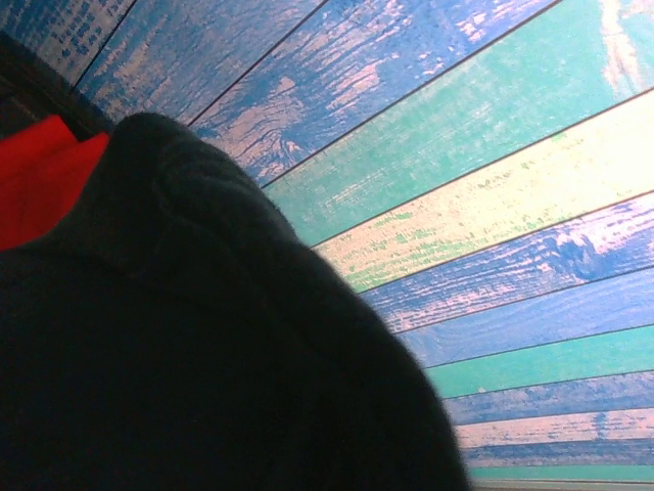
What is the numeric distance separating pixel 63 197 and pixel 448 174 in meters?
0.33

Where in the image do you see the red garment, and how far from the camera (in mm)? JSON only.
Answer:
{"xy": [36, 174], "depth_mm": 302}

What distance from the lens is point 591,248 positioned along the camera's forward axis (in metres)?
0.40

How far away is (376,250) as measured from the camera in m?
0.46

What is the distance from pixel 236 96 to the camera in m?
0.36

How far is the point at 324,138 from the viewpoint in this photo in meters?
0.37

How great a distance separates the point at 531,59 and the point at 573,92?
4.4 cm

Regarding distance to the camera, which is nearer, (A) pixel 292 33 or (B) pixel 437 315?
(A) pixel 292 33

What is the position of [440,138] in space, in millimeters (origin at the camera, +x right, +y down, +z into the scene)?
(99, -95, 351)

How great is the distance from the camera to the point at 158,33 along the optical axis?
333 mm

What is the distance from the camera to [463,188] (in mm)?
382

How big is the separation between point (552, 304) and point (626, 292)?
74 mm

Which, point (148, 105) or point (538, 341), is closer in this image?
point (148, 105)

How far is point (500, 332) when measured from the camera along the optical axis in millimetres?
520

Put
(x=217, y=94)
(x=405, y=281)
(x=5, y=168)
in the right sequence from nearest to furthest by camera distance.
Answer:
(x=5, y=168) → (x=217, y=94) → (x=405, y=281)

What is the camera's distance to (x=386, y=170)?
0.39 meters

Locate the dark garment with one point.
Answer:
(184,358)

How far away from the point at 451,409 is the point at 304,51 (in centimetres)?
61.7

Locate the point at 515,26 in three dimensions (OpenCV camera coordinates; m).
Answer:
(0.132, -0.155, 0.278)
